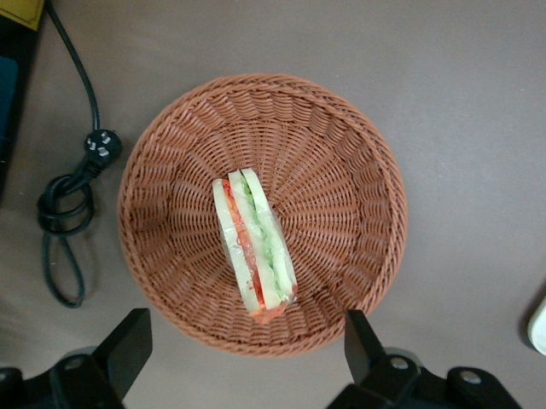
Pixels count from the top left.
Does nudging the plug on its left side, as the camera sees it, move it closer or farther, relative to the sandwich?
closer
Trading the positions of the plug and the sandwich, which of them, the sandwich or the plug, moves to the left?
the sandwich
